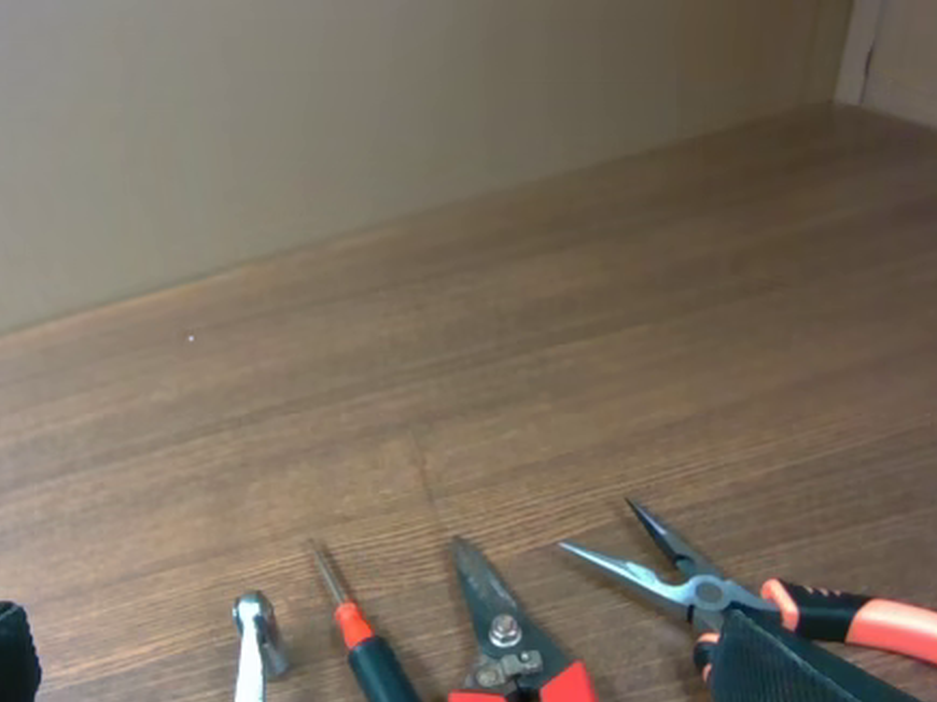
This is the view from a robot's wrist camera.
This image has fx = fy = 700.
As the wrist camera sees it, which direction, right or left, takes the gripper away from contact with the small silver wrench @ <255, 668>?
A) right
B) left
A

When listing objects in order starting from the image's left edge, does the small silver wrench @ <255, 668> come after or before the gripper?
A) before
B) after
A

